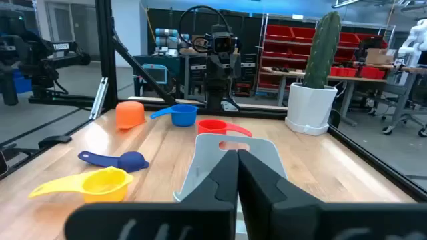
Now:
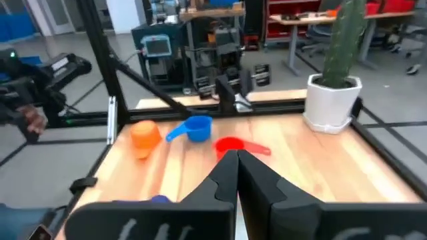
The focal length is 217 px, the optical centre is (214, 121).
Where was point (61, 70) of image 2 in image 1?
[60, 52]
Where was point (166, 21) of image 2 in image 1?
[167, 53]
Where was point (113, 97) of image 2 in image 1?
[106, 78]
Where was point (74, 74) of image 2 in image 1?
[71, 61]
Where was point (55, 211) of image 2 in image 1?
[18, 150]
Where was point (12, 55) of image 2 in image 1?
[20, 18]
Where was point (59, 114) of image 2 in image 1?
[47, 89]
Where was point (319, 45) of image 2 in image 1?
hidden
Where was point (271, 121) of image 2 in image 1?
[255, 122]
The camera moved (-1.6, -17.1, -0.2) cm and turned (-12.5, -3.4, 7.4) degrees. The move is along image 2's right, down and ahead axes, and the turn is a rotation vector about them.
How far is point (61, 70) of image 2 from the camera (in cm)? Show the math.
Same point in image 1: (60, 52)
Lens distortion: small
Without the rotation = (60, 52) rotated by (12.5, 3.4, -7.4) degrees = (55, 21)
Disparity in y = 21 - 70 = -49 px
Pixels from centre = 21 - 121 = -100 px
Depth = (focal length * move down - pixels from centre * move ahead) / disparity = (217 * (-17.1) - (-100) * (-0.2)) / (-49) = (-3710.7 - 20) / (-49) = -3730.7 / (-49) = 76.1 cm
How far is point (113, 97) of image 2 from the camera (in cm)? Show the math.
Same point in image 1: (106, 78)
Lens distortion: small
Without the rotation = (106, 78) rotated by (12.5, 3.4, -7.4) degrees = (108, 42)
Disparity in y = 42 - 97 = -55 px
Pixels from centre = 42 - 121 = -79 px
Depth = (focal length * move down - pixels from centre * move ahead) / disparity = (217 * (-17.1) - (-79) * (-0.2)) / (-55) = (-3710.7 - 15.8) / (-55) = -3726.5 / (-55) = 67.8 cm
